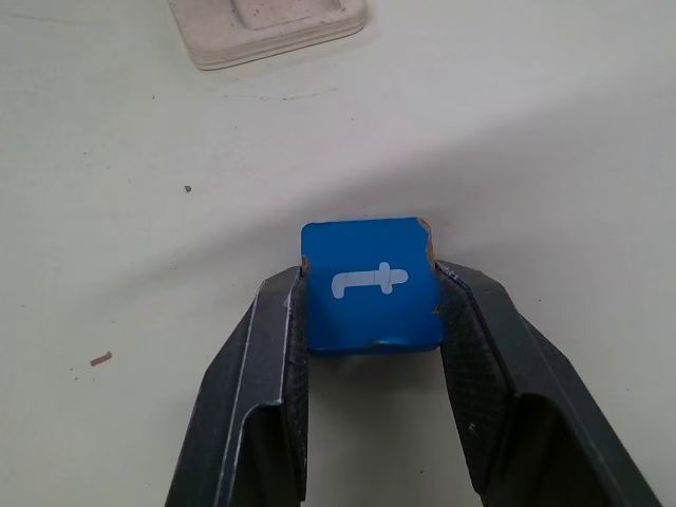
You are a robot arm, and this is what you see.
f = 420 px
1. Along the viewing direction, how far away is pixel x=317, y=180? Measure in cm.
12
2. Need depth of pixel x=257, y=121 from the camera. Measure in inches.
5
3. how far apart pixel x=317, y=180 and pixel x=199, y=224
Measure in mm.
36
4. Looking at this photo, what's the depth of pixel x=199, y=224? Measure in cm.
12
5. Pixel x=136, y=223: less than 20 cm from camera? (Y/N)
Y
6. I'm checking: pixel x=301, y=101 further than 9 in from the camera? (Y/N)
N
